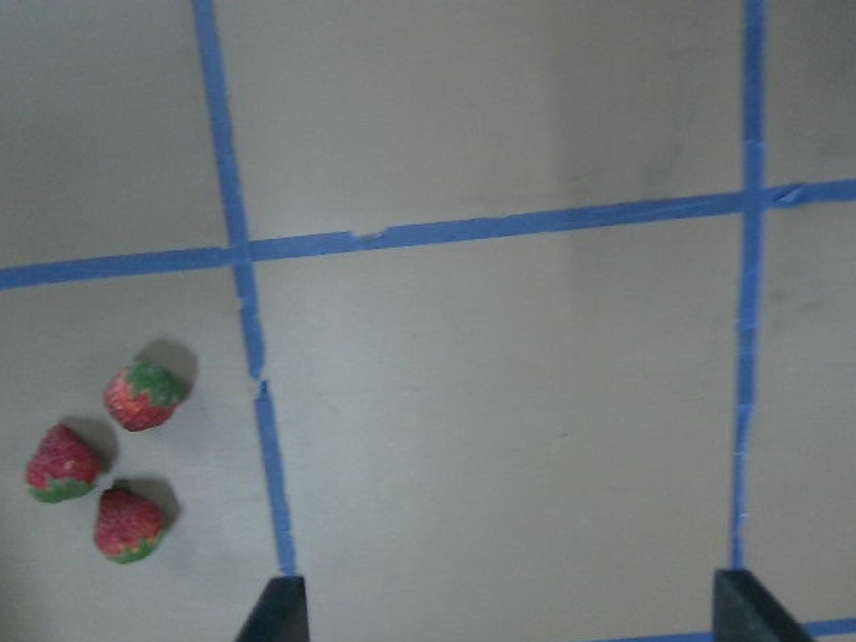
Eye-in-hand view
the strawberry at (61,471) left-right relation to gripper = left
